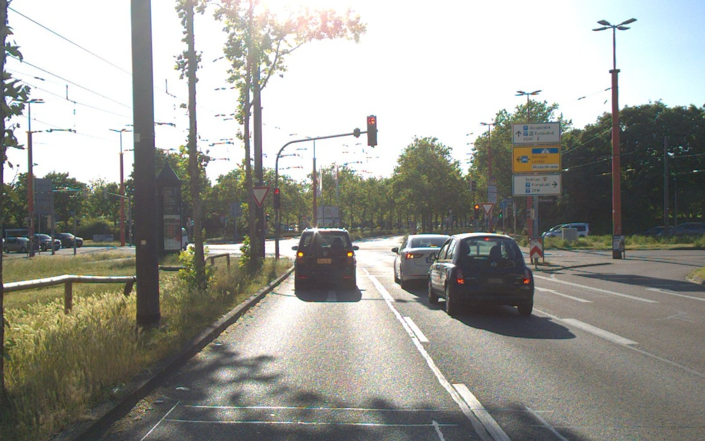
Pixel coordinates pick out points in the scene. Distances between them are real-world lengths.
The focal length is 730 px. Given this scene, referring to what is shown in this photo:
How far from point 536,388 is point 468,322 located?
18.5ft

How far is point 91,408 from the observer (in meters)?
5.54

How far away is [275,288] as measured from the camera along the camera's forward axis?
65.4 ft

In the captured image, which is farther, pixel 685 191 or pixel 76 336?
pixel 685 191

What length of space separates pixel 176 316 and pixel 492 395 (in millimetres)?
6051

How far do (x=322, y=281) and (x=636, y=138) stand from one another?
66627mm

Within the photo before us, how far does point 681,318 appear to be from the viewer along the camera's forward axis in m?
13.3

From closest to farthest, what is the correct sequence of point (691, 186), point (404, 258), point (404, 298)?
point (404, 298) < point (404, 258) < point (691, 186)

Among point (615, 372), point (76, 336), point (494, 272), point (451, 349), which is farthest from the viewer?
point (494, 272)

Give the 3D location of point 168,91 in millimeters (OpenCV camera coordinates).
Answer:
(-6847, -4550, 27239)

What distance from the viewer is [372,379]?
7.75m

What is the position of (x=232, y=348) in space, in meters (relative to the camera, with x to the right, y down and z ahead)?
(-1.60, 1.62, 9.72)

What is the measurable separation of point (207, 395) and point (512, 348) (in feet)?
15.2

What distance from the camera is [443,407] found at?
665 cm

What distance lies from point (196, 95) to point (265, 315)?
468cm

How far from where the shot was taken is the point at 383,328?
39.2ft

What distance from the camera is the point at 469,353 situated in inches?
373

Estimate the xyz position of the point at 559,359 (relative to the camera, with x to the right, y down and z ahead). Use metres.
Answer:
(2.59, 1.66, 9.15)

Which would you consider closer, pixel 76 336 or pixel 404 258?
pixel 76 336

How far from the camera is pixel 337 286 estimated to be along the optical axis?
21.0m

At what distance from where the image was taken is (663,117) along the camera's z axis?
78.0 meters

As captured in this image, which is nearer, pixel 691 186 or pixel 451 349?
pixel 451 349

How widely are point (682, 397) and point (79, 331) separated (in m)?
5.98
